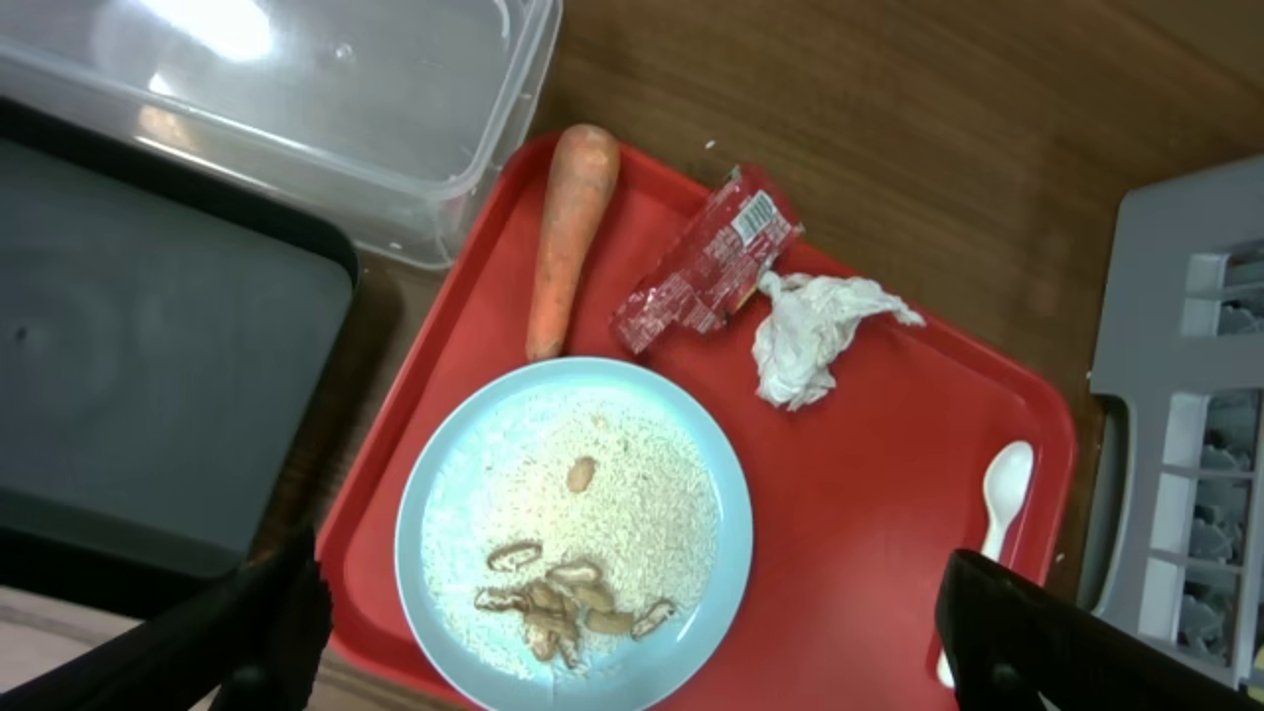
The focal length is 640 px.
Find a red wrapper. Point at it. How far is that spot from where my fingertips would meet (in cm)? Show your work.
Where the fingertips would meet: at (626, 584), depth ~ 9.5 cm
Red wrapper: at (696, 289), depth ~ 35.3 cm
Forward = object depth - fingertip depth = 35.3 - 9.5 = 25.8 cm
Right of the fingertips ~ 3.6 cm
Down from the fingertips ~ -7.1 cm
Straight-line distance = sqrt(forward**2 + right**2 + down**2) = sqrt(25.8**2 + 3.6**2 + (-7.1)**2) = 27.0 cm
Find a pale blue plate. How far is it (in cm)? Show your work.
Position in the image: (660, 660)
Opposite edges: (397, 534), (751, 534)
Apparent size = 751 - 397 = 354 px
Real size ~ 18.6 cm
Depth = focal length * real size / apparent size = 640 * 18.6 / 354 = 33.6 cm
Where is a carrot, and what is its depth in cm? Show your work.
Position in the image: (585, 157)
Opposite edges: (537, 360), (595, 128)
Apparent size = sqrt((595 - 537)**2 + (360 - 128)**2) = 239 px
Real size ~ 12.4 cm
Depth = focal length * real size / apparent size = 640 * 12.4 / 239 = 33.2 cm
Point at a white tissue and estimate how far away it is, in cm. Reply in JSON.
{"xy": [822, 305], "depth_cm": 36.7}
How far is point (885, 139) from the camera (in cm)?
43.4
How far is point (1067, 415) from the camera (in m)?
0.424
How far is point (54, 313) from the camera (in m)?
0.295
